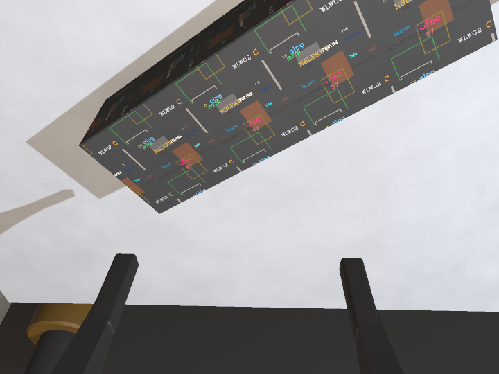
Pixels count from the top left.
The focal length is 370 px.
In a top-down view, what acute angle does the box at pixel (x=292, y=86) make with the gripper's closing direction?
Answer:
33°
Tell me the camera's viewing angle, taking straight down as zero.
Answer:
42°
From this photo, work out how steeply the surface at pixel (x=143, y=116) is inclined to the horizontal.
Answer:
0°
